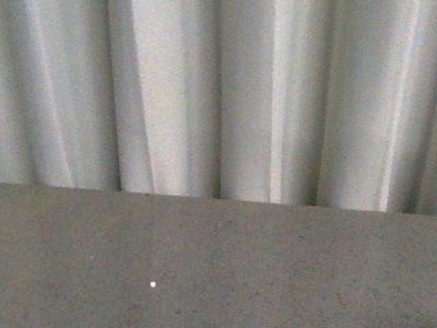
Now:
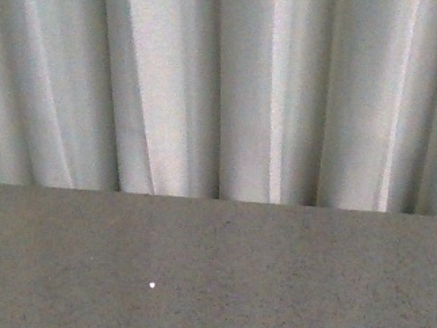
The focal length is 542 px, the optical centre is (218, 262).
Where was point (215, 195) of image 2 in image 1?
[216, 195]
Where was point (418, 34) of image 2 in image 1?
[420, 34]
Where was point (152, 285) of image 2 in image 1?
[153, 284]
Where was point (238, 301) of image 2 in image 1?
[239, 301]
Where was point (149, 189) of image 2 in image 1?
[150, 188]
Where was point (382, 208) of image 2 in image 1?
[382, 208]
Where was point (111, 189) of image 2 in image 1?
[112, 188]
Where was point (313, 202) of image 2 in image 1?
[313, 202]
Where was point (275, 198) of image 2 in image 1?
[276, 198]
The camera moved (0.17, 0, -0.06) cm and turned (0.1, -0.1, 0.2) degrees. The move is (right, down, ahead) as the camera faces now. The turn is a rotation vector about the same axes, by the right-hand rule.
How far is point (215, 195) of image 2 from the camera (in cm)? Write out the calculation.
Same point in image 1: (216, 195)
Lens distortion: small
Without the rotation = (216, 195) rotated by (-0.1, 0.1, -0.2) degrees = (217, 196)
Parallax in x = 217 - 215 = 2 px, too small to triangulate
Estimated depth ≈ 76.1 cm
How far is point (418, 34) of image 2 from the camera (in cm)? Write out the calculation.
Same point in image 1: (420, 34)
Lens distortion: small
Without the rotation = (420, 34) rotated by (-0.1, 0.1, -0.2) degrees = (420, 34)
Parallax in x = 420 - 418 = 2 px, too small to triangulate
Estimated depth ≈ 58.2 cm
